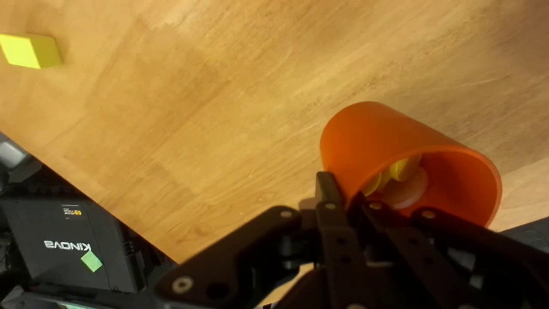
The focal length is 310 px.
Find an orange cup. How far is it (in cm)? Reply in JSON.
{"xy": [370, 137], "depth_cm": 15.4}
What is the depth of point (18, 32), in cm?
31.7
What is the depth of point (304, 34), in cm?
26.1
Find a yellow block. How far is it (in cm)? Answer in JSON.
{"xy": [31, 52], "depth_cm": 29.3}
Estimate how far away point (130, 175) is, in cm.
40.6
